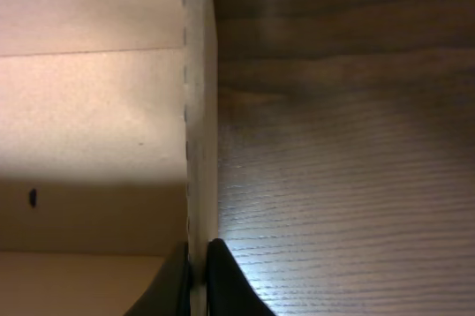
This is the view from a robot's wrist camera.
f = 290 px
How far away from the viewer does the box at 69,91 sit? In inches, please. Answer: About 7.0 inches
Within 2 inches, is the end effector aimed at the box at 69,91? Answer: Nope
